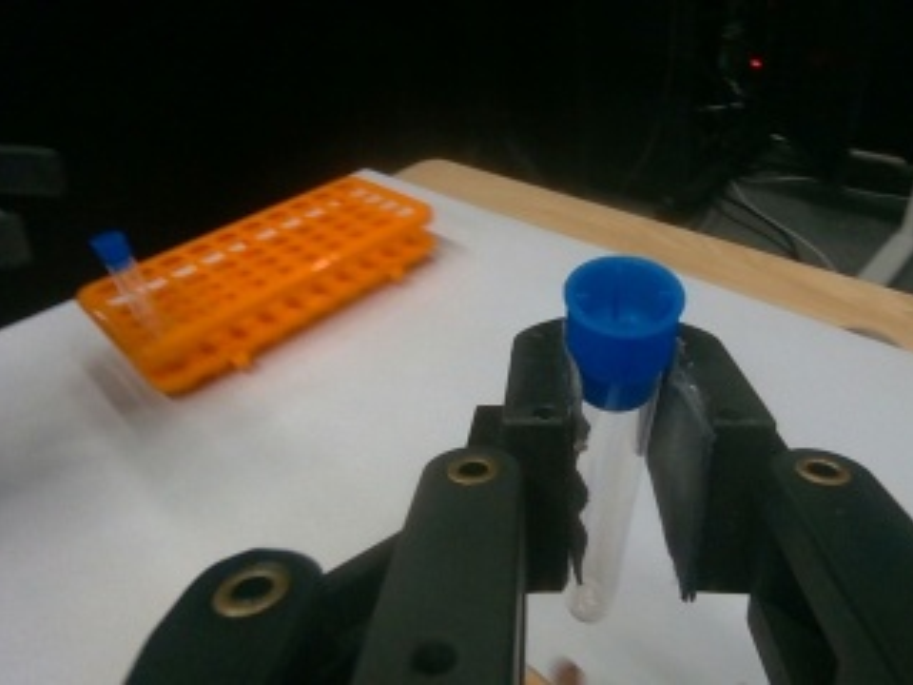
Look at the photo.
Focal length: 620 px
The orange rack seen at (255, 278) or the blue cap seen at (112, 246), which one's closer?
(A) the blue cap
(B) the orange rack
(A) the blue cap
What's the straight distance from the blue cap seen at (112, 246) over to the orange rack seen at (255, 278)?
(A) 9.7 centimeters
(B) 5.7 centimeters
(A) 9.7 centimeters
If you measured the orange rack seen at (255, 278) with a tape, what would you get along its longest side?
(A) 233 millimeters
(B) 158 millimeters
(A) 233 millimeters
